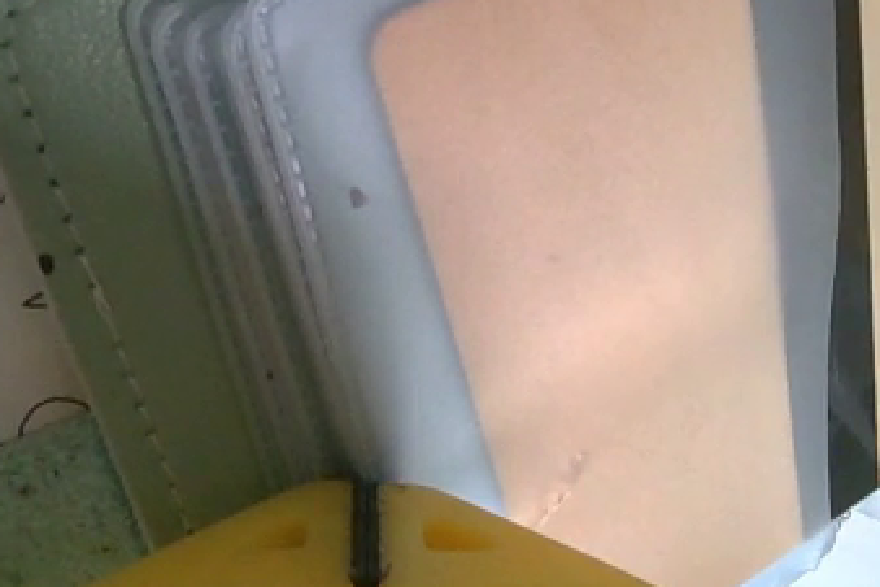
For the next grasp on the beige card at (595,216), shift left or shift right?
I'm going with right.

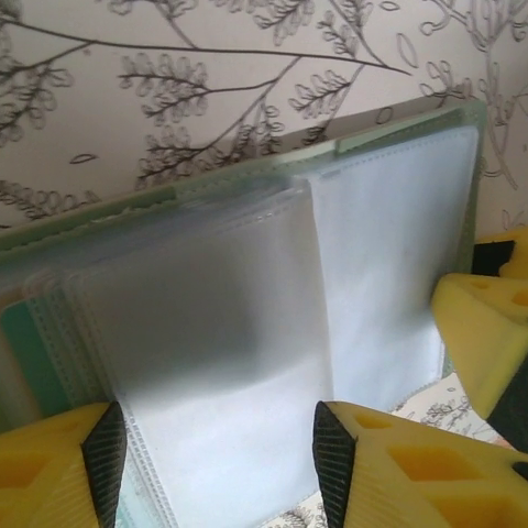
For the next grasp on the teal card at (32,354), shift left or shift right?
I'm going with left.

